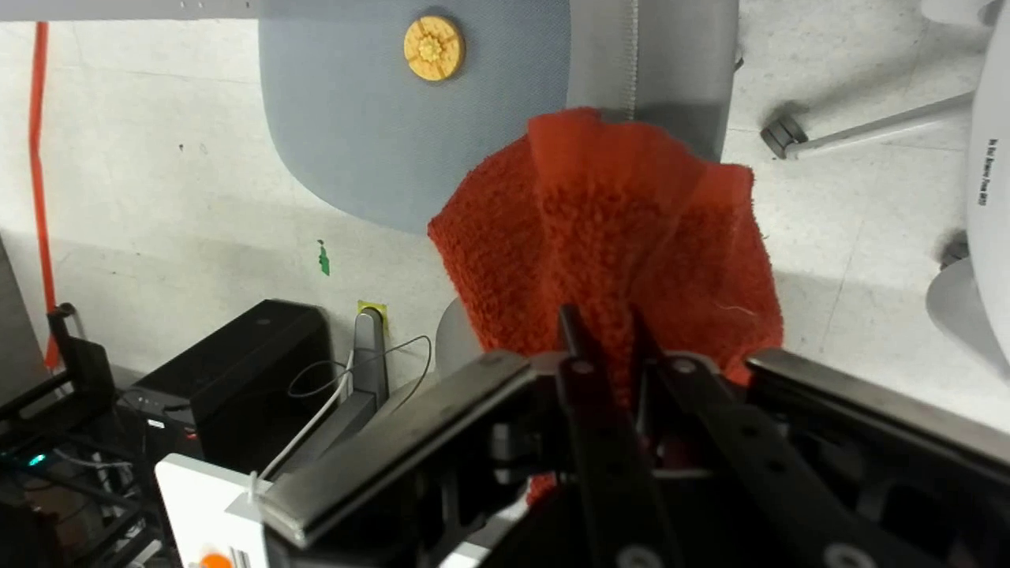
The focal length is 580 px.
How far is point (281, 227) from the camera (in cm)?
144.9
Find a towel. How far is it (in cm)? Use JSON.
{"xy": [615, 253], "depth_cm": 16.3}
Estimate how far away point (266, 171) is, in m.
1.394
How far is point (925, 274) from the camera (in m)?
1.020
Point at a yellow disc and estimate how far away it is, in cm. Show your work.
Pixel: (432, 40)
Opposite edges: (404, 48), (463, 48)
Span in the image = 463 - 404 = 59 px
Physical span ≈ 7.2 cm
Distance = focal length × physical span / span in the image = 580 × 7.2 / 59 = 70.8 cm
